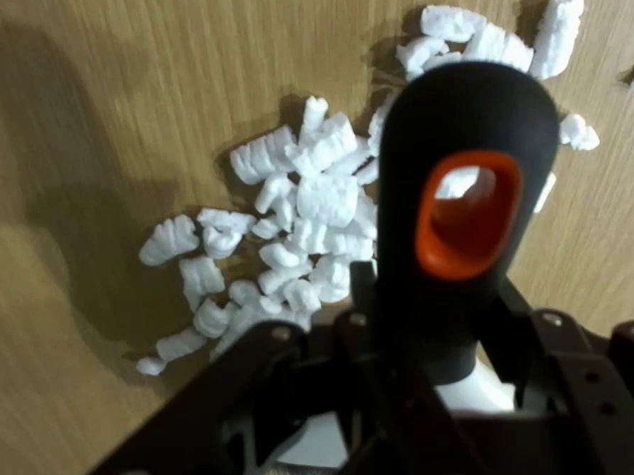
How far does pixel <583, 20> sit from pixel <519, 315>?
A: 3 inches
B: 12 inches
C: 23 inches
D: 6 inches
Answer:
D
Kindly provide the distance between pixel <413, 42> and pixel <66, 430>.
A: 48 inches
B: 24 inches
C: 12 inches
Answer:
C
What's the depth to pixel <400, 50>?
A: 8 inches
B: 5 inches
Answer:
A
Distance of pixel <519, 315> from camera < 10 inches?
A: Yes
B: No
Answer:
A
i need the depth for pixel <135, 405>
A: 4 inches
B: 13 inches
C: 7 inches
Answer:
B
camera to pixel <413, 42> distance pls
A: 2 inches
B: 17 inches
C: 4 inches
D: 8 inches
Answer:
D
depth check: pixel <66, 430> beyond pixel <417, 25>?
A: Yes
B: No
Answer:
A
